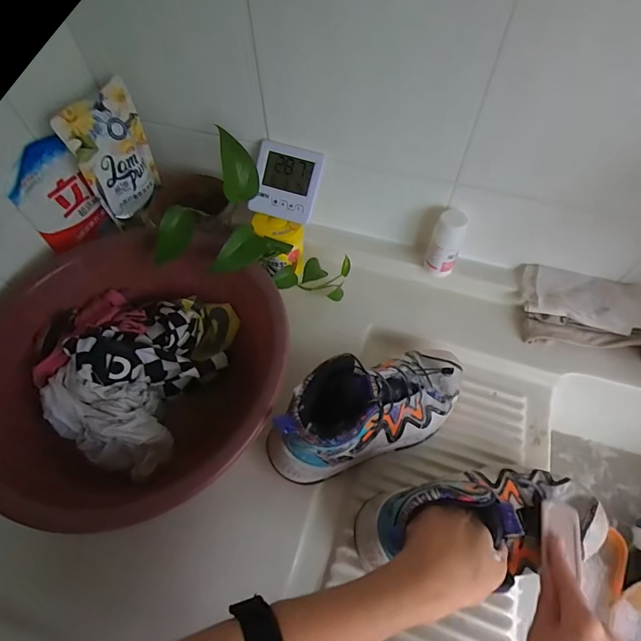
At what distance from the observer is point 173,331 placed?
54.6cm

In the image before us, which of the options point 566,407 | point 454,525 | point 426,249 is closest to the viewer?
point 454,525

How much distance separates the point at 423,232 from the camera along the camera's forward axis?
605 mm

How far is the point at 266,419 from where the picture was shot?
412 mm

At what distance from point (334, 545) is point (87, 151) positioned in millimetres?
584

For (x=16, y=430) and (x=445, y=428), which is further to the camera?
(x=16, y=430)

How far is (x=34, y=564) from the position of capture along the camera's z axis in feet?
1.744

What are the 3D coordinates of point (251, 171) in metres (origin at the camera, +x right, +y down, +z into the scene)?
(-0.087, -0.187, 0.511)

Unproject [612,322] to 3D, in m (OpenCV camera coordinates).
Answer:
(0.404, 0.002, 0.562)

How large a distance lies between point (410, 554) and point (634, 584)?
43.6cm

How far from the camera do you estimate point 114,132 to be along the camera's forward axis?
21.70 inches

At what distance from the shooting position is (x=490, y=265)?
2.058 ft

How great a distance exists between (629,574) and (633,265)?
0.424m

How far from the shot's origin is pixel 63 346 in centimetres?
53.5

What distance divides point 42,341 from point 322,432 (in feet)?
1.486

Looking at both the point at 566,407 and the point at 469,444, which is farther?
the point at 566,407

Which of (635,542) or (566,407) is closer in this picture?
(635,542)

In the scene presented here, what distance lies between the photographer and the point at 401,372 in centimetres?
48.9

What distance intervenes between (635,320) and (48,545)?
837mm

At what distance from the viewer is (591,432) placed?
66.9 centimetres

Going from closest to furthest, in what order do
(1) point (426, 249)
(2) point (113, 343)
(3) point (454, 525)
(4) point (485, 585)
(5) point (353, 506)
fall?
1. (4) point (485, 585)
2. (3) point (454, 525)
3. (5) point (353, 506)
4. (2) point (113, 343)
5. (1) point (426, 249)

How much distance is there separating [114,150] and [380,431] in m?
0.522

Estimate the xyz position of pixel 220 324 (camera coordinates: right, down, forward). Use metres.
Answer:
(-0.148, 0.006, 0.601)
